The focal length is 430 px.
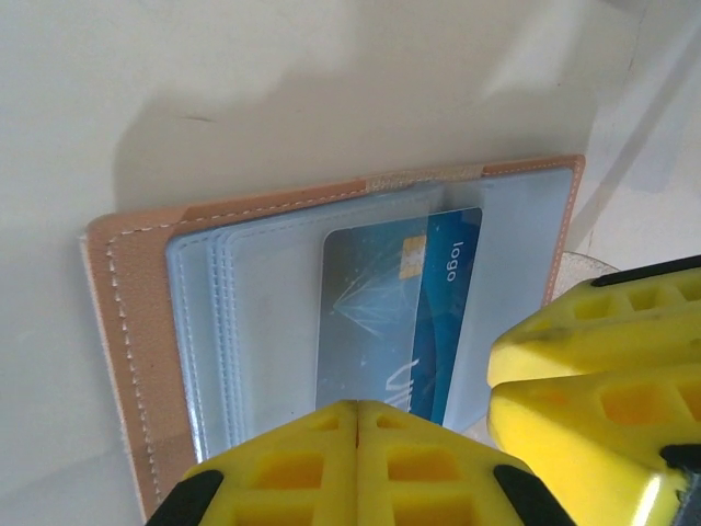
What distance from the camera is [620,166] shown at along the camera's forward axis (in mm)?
190

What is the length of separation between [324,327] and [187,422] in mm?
34

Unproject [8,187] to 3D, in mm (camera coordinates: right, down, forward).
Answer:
(-50, -11, 63)

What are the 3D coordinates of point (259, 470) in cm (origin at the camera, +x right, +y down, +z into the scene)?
(-1.4, 3.2, 6.6)

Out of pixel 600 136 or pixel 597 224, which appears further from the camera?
pixel 597 224

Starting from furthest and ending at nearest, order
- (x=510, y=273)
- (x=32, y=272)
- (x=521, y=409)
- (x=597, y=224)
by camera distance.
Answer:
1. (x=597, y=224)
2. (x=510, y=273)
3. (x=521, y=409)
4. (x=32, y=272)

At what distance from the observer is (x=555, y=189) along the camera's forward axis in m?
0.14

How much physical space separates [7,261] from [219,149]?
3.8 cm

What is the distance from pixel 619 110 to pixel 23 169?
0.20m

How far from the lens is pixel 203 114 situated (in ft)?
0.25

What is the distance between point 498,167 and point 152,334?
0.10 meters

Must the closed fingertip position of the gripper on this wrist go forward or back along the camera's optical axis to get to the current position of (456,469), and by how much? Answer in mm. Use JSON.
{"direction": "back", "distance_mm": 28}

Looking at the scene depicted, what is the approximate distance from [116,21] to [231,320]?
0.170ft

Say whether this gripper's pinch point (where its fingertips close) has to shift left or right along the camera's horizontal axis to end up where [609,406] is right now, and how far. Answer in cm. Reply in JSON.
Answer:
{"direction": "right", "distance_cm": 5.0}

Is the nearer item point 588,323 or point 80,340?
point 80,340

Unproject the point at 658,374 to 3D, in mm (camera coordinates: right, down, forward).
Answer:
(60, 22, 84)

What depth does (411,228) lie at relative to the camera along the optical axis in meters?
0.10

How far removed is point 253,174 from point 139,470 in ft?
0.21

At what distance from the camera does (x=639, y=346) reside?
100mm

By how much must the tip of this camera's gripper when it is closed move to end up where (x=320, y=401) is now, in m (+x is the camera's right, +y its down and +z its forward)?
(-0.009, -0.001, 0.010)

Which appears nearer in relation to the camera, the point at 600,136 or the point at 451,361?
the point at 451,361

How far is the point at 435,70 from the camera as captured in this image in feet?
0.34

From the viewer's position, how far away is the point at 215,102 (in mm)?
76

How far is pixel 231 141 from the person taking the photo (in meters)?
0.08

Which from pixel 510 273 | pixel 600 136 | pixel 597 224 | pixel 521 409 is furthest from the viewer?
pixel 597 224

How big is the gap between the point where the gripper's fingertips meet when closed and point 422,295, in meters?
0.04

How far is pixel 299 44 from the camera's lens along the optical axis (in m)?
0.08
